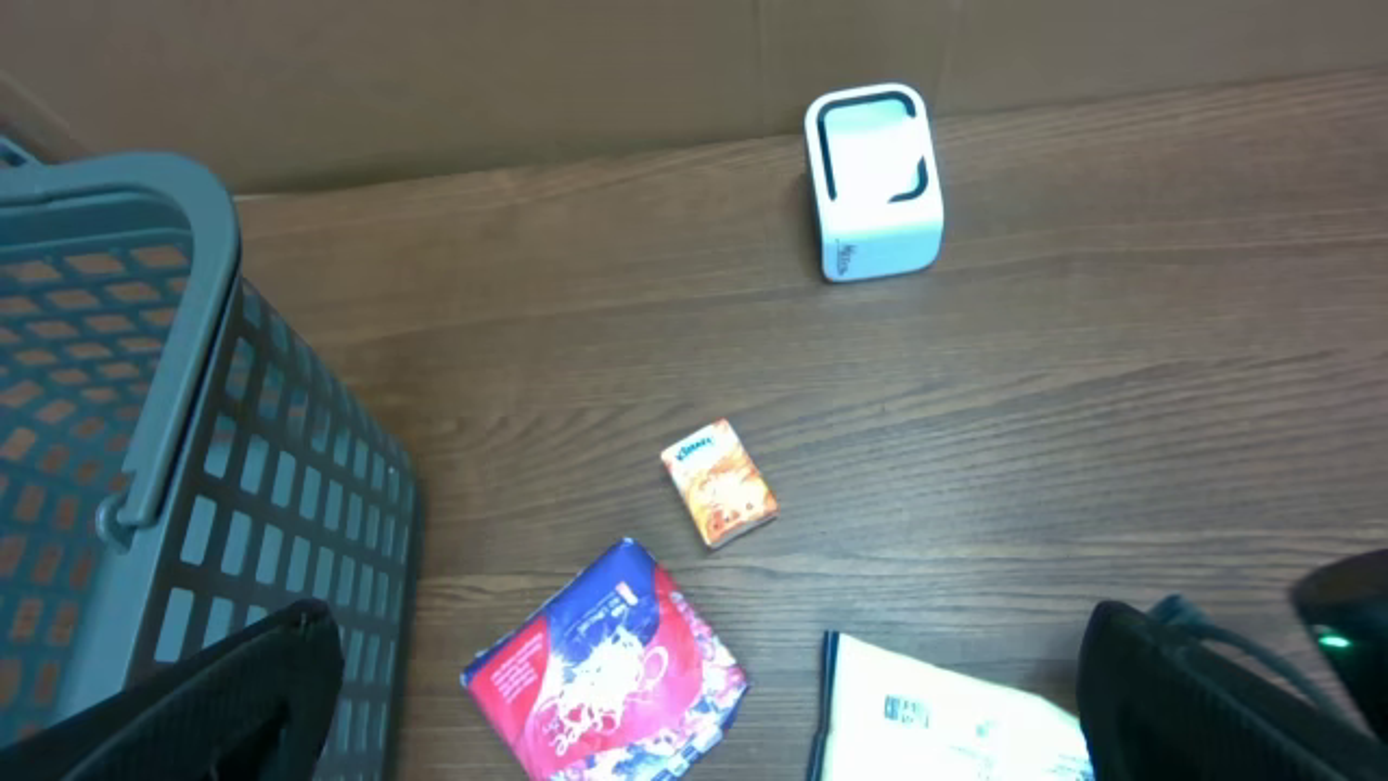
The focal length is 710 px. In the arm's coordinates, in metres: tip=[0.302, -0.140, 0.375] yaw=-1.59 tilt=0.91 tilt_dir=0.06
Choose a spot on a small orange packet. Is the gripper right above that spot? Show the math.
Small orange packet: pixel (725, 491)
Going straight down, the gripper lands at: (749, 711)
Offset right in the picture ≈ -0.013 m
Offset up in the picture ≈ 0.134 m
Picture right, in the arm's axes = (cos(yaw), sin(yaw)) = (cos(-1.59), sin(-1.59)) = (-0.019, -1.000)
Picture up, in the arm's axes = (-sin(yaw), cos(yaw)) = (1.000, -0.019)
Move = offset right × picture right + offset up × picture up = -0.013 × (-0.019, -1.000) + 0.134 × (1.000, -0.019) = (0.134, 0.010) m
Target = tip + move = (0.302, -0.140) + (0.134, 0.010) = (0.436, -0.130) m
Distance to move = √(0.134² + 0.010²) = 0.134 m
Lined up (within 0.02 m)? 0.134 ≥ 0.02, so no
